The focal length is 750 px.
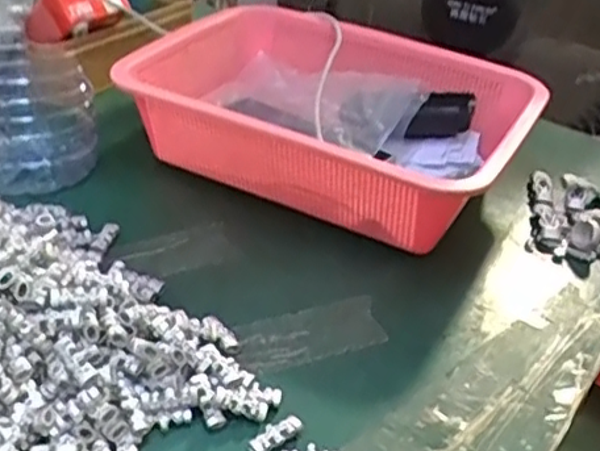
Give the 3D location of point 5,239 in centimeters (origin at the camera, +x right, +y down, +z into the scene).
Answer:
(-17.2, 0.8, 44.2)

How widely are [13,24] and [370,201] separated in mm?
349

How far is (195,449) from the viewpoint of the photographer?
1.271ft

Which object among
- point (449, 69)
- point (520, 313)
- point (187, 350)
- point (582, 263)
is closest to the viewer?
point (187, 350)

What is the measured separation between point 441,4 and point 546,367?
1.320ft

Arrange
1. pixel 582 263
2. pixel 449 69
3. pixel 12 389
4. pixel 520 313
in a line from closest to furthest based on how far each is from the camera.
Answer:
1. pixel 12 389
2. pixel 520 313
3. pixel 582 263
4. pixel 449 69

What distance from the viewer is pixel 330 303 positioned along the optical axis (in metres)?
0.49

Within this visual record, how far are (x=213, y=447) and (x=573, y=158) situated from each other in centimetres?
40.8

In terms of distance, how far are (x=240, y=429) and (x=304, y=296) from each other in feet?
0.39

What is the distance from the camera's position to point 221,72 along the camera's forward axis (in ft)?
2.15

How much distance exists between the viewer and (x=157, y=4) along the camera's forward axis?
0.80m

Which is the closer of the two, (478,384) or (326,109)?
(478,384)

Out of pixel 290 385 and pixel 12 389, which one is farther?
pixel 290 385

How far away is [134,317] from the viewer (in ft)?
1.36

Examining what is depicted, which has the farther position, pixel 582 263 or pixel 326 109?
pixel 326 109

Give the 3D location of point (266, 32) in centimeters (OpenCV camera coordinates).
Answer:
(-3.0, -17.5, 68.3)

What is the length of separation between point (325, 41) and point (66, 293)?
34.4cm

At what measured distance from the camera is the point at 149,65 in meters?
0.59

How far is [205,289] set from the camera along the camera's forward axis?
49.0 cm

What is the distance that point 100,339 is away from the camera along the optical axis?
0.40 meters

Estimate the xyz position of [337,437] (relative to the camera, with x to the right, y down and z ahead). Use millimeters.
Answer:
(20, 111, 395)

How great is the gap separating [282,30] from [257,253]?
0.25 m

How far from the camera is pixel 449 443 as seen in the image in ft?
1.32
